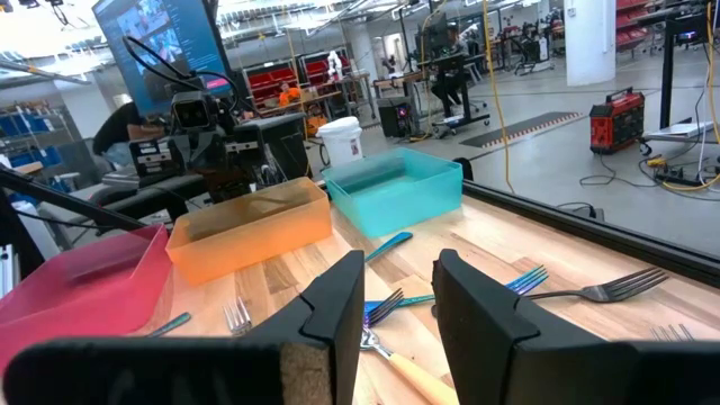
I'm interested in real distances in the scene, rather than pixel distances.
Measured point to point, pixel (x=285, y=195) and pixel (x=684, y=194) are 278 centimetres apart.
Looking through the camera, pixel (x=684, y=194) is about 235 centimetres away.
Along the camera's viewing axis, pixel (x=547, y=17) is 508 centimetres out.
Pixel (x=53, y=86) appears at a camera distance of 395 centimetres.
The estimated depth of pixel (x=529, y=28) from the camera is 511 centimetres.
In the real scene, pixel (x=547, y=17) and pixel (x=529, y=28) are separated by 29 centimetres, point to point.
The estimated depth of pixel (x=185, y=190) from the camera is 124 centimetres.
